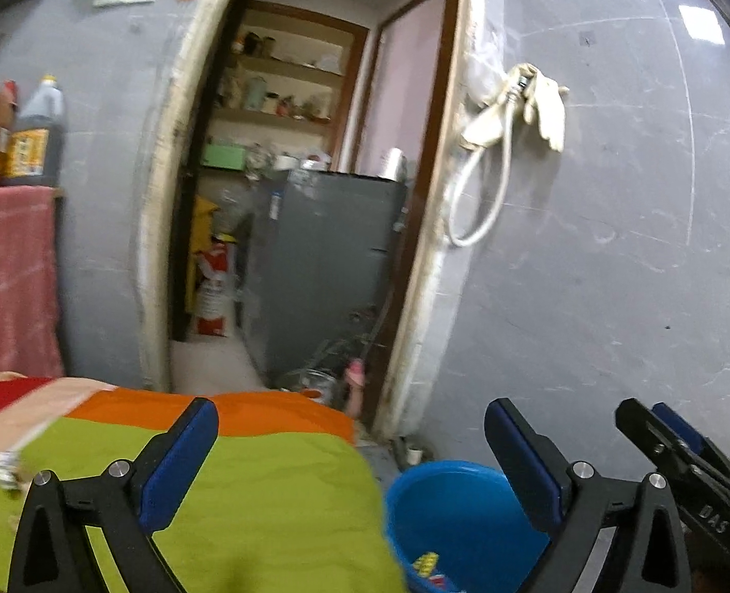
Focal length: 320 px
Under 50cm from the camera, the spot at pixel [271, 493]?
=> yes
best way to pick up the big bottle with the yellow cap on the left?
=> Grip firmly, keep it upright
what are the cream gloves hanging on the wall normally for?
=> Protecting the hands
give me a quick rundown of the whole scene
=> A room with worn grey walls has a doorway opening onto a cluttered space with shelves and a large grey cabinet-like unit. In front are a green and orange cloth-like surface and a blue tub on the floor. Cream gloves and a pale hose hang on the right wall, and a dark bottle stands on the left.
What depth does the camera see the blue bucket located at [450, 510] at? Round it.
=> 44cm
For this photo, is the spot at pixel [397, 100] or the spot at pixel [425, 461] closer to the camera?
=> the spot at pixel [425, 461]
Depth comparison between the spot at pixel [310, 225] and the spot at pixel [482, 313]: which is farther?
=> the spot at pixel [310, 225]
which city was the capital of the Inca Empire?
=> Cusco, in present-day Peru, was the Inca capital.
